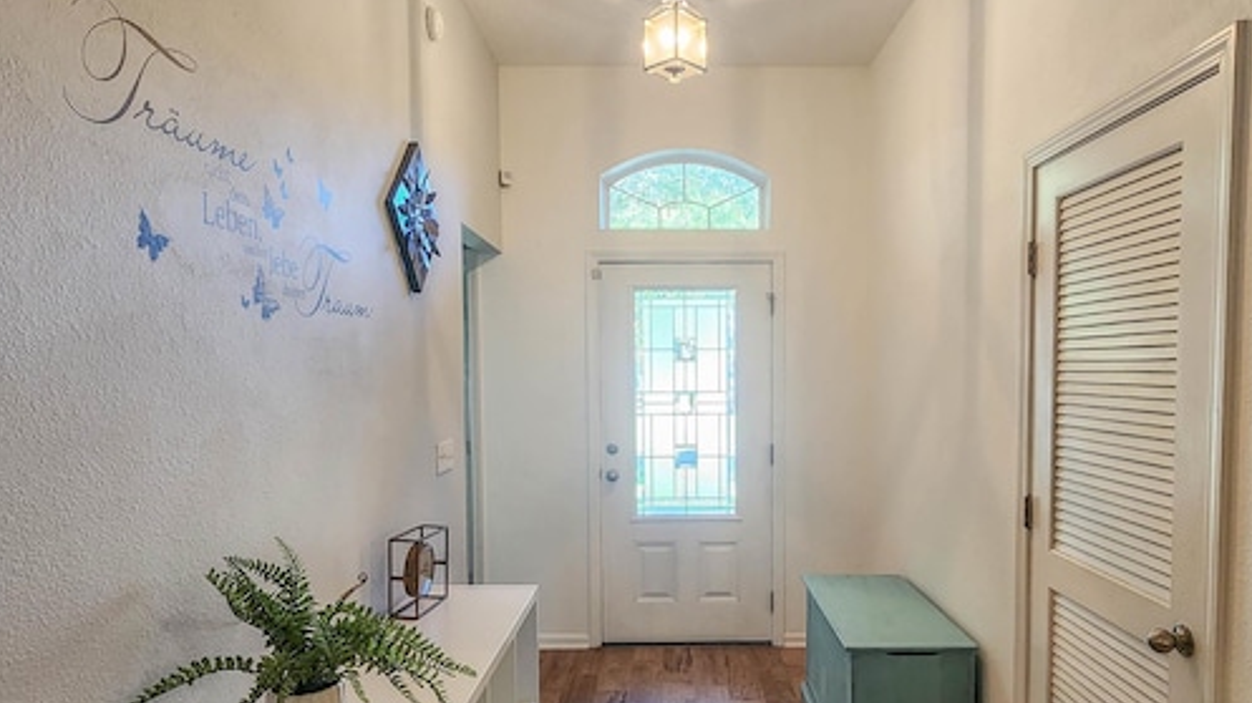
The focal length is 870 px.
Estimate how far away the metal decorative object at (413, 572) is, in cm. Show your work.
Opposite edges: (417, 525), (417, 620)
Actual span ≈ 27.3 cm
Span in pixels = 620 − 525 = 95 px
Distance = focal length × actual span / span in pixels = 870 × 27.3 / 95 = 250.0 cm
